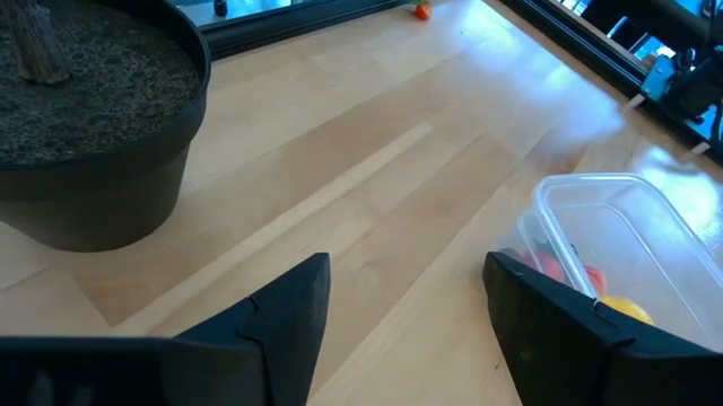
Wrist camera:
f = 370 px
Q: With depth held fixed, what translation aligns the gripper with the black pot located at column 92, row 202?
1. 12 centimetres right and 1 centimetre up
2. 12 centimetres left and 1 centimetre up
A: 2
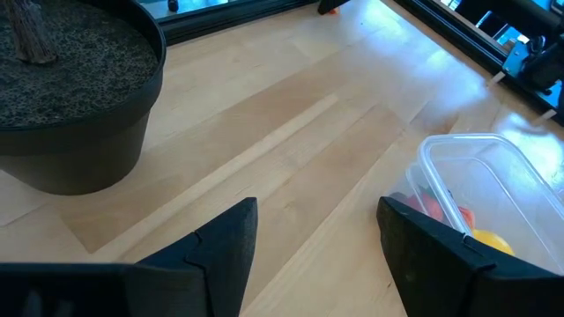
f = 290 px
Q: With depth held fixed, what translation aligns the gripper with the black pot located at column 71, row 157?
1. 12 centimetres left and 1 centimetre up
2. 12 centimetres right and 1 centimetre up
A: 1
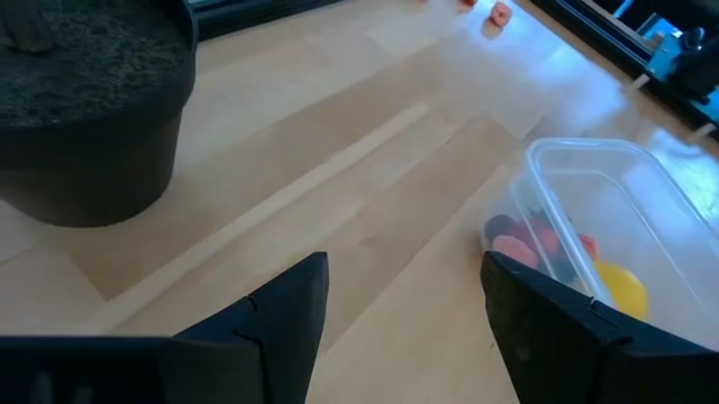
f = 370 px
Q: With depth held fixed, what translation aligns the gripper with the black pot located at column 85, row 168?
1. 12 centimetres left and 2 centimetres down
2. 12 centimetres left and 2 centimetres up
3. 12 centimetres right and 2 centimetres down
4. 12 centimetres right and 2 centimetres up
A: 2
